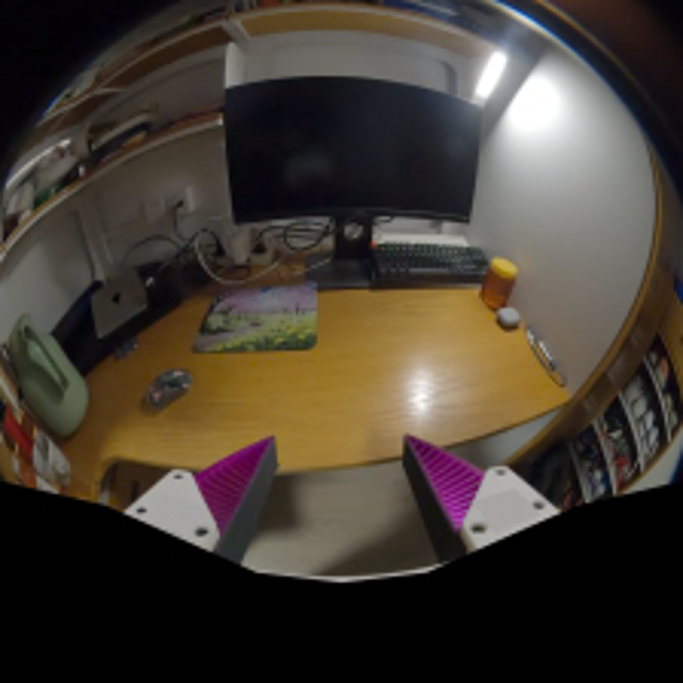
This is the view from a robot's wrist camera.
Question: How far does the camera sit from the wooden desk at (352, 382) in metres?
Answer: 0.454

Question: depth of the orange cup at (501, 282)
[metres]
Answer: 0.564

Question: camera to the black monitor at (349, 144) distance pls
[metres]
Answer: 0.426

Question: Where along the depth axis is the keyboard at (425, 263), counting from the camera in metres?
Answer: 0.646

Question: How much further from the camera does the surface at (343, 242) appear to be than the surface at (367, 202) in metres?
Answer: 0.167

Question: What's farther from the viewpoint: the surface at (251, 150) or the surface at (218, 242)?
Answer: surface at (218, 242)

Question: Kindly provide the distance between the surface at (178, 178) and the keyboard at (425, 263). [metres]
Answer: 0.779

Question: Is the surface at (388, 330) further away from the camera than the surface at (422, 547)? Write 1 for yes and 0 for no.
Answer: 0

